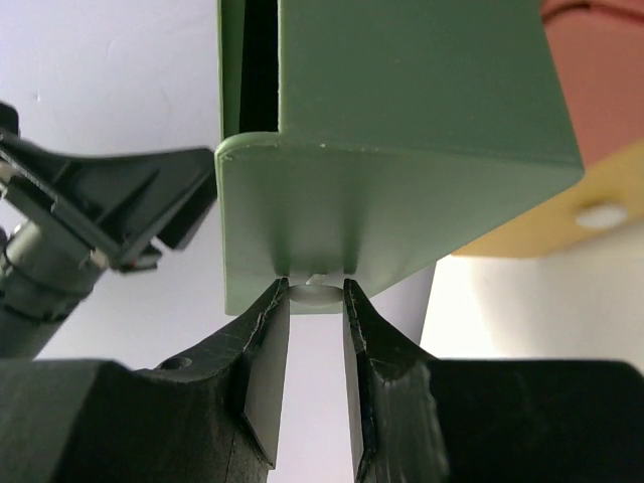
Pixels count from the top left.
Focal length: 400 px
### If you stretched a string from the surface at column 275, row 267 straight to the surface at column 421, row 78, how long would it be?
3.4 inches

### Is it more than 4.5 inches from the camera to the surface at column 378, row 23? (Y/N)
N

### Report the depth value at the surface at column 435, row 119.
2.6 inches

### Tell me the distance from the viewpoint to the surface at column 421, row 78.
2.6 inches

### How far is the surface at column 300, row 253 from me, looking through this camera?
4.8 inches

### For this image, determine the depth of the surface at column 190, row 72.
15.1 inches

